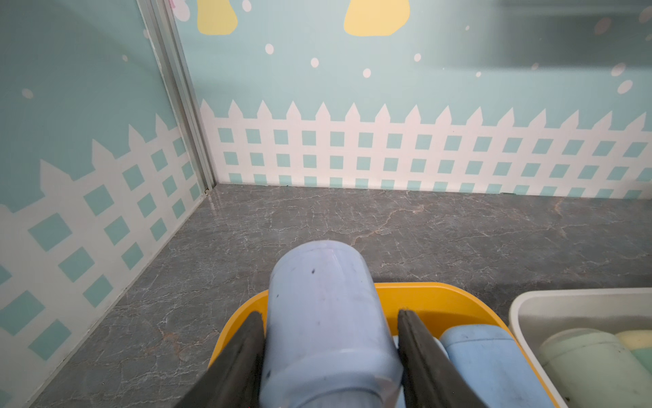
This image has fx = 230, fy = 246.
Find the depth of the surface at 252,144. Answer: Close to 49 centimeters.
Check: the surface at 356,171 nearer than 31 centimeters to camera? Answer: No
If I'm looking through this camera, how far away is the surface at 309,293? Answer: Looks like 9 centimeters.
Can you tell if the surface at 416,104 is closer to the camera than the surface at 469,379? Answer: No
